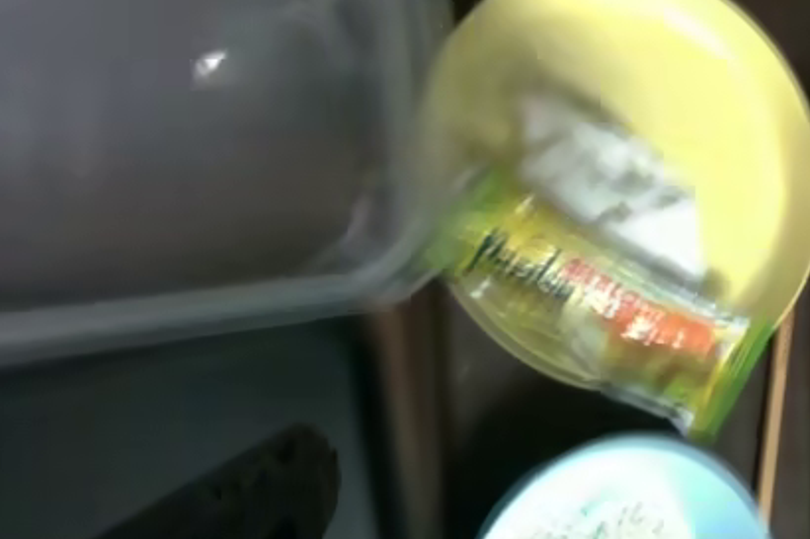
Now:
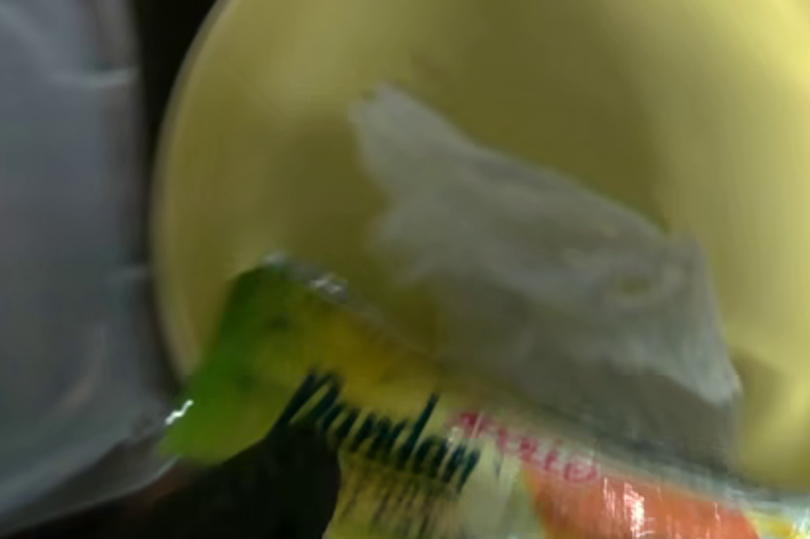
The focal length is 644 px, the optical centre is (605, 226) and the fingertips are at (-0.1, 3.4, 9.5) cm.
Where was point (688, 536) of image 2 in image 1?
[678, 340]
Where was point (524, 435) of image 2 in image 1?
[600, 280]
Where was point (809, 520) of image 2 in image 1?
[740, 333]
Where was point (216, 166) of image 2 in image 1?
[462, 113]
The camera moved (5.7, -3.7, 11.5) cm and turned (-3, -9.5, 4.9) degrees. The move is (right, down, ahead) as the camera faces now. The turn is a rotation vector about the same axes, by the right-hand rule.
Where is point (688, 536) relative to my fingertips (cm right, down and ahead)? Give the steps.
Same point in image 1: (678, 340)
Lens distortion: small
Corrected for the turn = (678, 340) rotated by (3, 9.5, -4.9) degrees = (797, 297)
Parallax in y = 297 - 536 = -239 px
Pixels from centre = 297 - 226 = 71 px
Depth = (focal length × move down - pixels from centre × move ahead) / parallax = (644 × (-3.7) - 71 × 11.5) / (-239) = (-2382.8 - 816.5) / (-239) = -3199.3 / (-239) = 13.4 cm
Right of the camera = (x - centre x) × depth / focal length = (688 - 605) × 13.4 / 644 = 1.7 cm
Down from the camera = (y - centre y) × depth / focal length = (536 - 226) × 13.4 / 644 = 6.5 cm
From the fingertips = (right, down, depth) - fingertips = (1.7, 6.5, 13.4) - (-0.1, 3.4, 9.5) = (1.8, 3.1, 3.9) cm
Would closing now pinch that exact spot? no
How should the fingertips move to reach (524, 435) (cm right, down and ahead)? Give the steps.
Same point in image 1: (600, 280)
Lens distortion: small
Corrected for the turn = (600, 280) rotated by (3, 9.5, -4.9) degrees = (711, 242)
Parallax in y = 242 - 435 = -193 px
Pixels from centre = 242 - 226 = 16 px
Depth = (focal length × move down - pixels from centre × move ahead) / parallax = (644 × (-3.7) - 16 × 11.5) / (-193) = (-2382.8 - 184) / (-193) = -2566.8 / (-193) = 13.3 cm
Right of the camera = (x - centre x) × depth / focal length = (524 - 605) × 13.3 / 644 = -1.7 cm
Down from the camera = (y - centre y) × depth / focal length = (435 - 226) × 13.3 / 644 = 4.3 cm
From the fingertips = (right, down, depth) - fingertips = (-1.7, 4.3, 13.3) - (-0.1, 3.4, 9.5) = (-1.6, 0.9, 3.8) cm
Would closing now pinch that exact spot? no
